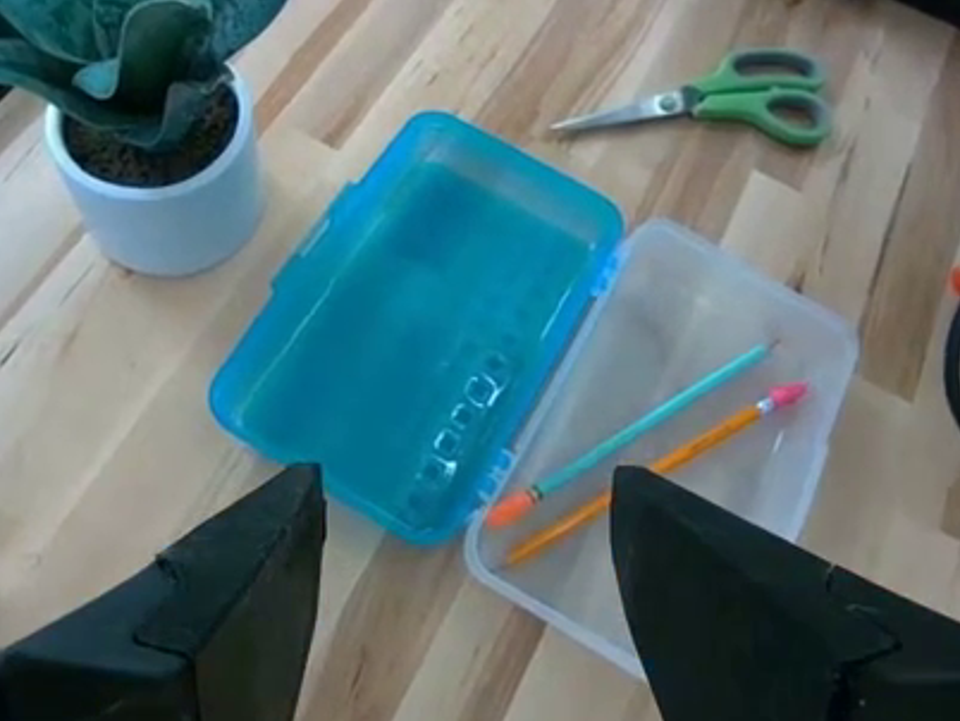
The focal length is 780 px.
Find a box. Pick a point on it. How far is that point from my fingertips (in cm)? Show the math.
Where the fingertips would meet: pixel (483, 505), depth ~ 11.0 cm
Box: pixel (478, 330), depth ~ 41.5 cm
Forward = object depth - fingertip depth = 41.5 - 11.0 = 30.5 cm
Right of the fingertips ~ 2.6 cm
Down from the fingertips ~ -4.0 cm
Straight-line distance = sqrt(forward**2 + right**2 + down**2) = sqrt(30.5**2 + 2.6**2 + (-4.0)**2) = 30.9 cm
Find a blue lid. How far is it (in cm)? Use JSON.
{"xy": [383, 376], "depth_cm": 39.9}
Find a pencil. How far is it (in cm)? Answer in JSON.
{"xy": [784, 395], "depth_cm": 40.3}
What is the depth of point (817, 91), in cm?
50.1
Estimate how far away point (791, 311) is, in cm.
40.3
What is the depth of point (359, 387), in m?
0.40
